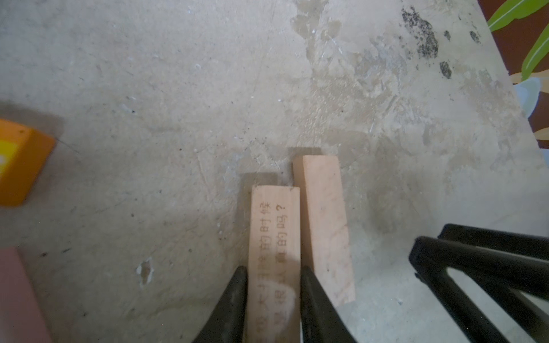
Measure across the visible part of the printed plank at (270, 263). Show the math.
True span ≈ 2.4 cm
Endpoints: (248, 263), (300, 264)
Span in pixels = √((300 - 248)² + (264 - 263)²) = 52 px
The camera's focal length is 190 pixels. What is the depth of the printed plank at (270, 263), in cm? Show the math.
Distance = focal length · true span / span in pixels = 190 · 2.4 / 52 = 8.8 cm
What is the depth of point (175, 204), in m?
0.10
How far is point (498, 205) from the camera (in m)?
0.19
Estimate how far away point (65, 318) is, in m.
0.07
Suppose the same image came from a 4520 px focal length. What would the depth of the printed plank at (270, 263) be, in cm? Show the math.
Distance = focal length · true span / span in pixels = 4520 · 2.4 / 52 = 208.6 cm
